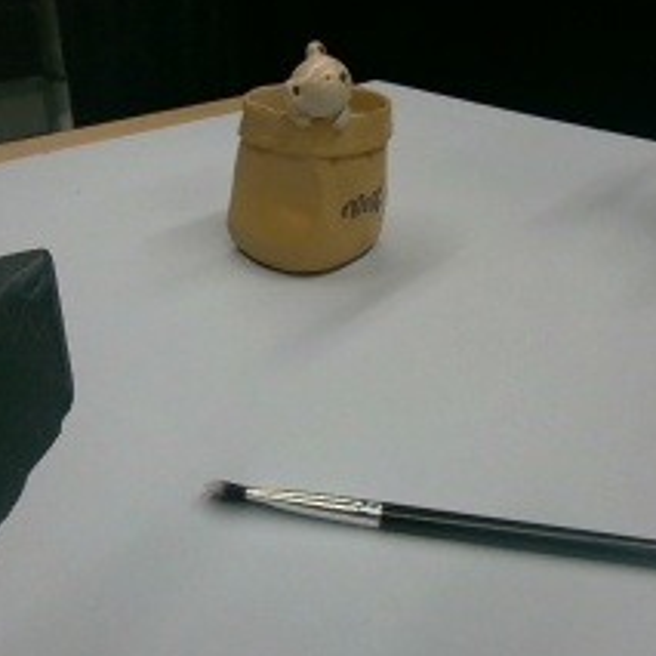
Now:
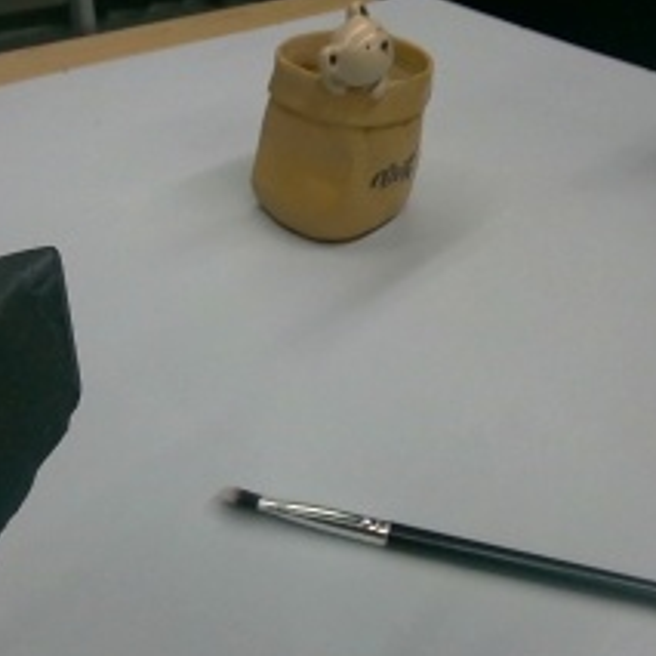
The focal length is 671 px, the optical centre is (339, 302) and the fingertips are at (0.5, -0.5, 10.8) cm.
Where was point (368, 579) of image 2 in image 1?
[364, 559]
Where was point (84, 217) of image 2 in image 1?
[67, 263]
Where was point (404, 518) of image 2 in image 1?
[395, 499]
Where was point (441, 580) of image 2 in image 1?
[439, 555]
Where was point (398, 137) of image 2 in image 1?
[364, 168]
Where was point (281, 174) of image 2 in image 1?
[255, 210]
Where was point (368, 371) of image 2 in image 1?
[350, 377]
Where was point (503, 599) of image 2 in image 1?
[505, 568]
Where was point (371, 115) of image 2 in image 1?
[336, 145]
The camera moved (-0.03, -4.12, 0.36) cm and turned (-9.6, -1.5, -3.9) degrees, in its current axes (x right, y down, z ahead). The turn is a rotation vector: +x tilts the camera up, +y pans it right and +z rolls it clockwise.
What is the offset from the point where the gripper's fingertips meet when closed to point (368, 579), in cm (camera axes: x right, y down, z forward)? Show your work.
In image 1: (364, 559)
Lens distortion: small
Corrected for the turn = (364, 559) rotated by (9.6, 1.5, 3.9) degrees = (367, 439)
Disparity in y = 439 - 579 = -140 px
Pixels from centre = 439 - 302 = 137 px
Depth = (focal length * move down - pixels from centre * move ahead) / disparity = (671 * (-4.12) - 137 * 0.36) / (-140) = (-2764.52 - 49.32) / (-140) = -2813.84 / (-140) = 20.1 cm
Right of the camera = (x - centre x) * depth / focal length = (368 - 339) * 20.1 / 671 = 0.9 cm
Down from the camera = (y - centre y) * depth / focal length = (579 - 302) * 20.1 / 671 = 8.3 cm
Offset = (right, down, depth) - fingertips = (0.9, 8.3, 20.1) - (0.5, -0.5, 10.8) = (0.4, 8.8, 9.3) cm
Between the fingers? no
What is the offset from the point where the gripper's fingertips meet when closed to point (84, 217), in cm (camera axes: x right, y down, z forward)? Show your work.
In image 1: (67, 263)
Lens distortion: small
Corrected for the turn = (67, 263) rotated by (9.6, 1.5, 3.9) degrees = (88, 131)
Disparity in y = 131 - 217 = -86 px
Pixels from centre = 131 - 302 = -171 px
Depth = (focal length * move down - pixels from centre * move ahead) / disparity = (671 * (-4.12) - (-171) * 0.36) / (-86) = (-2764.52 - (-61.56)) / (-86) = -2702.96 / (-86) = 31.4 cm
Right of the camera = (x - centre x) * depth / focal length = (84 - 339) * 31.4 / 671 = -11.9 cm
Down from the camera = (y - centre y) * depth / focal length = (217 - 302) * 31.4 / 671 = -4.0 cm
Offset = (right, down, depth) - fingertips = (-11.9, -4.0, 31.4) - (0.5, -0.5, 10.8) = (-12.4, -3.5, 20.6) cm
Between the fingers? no
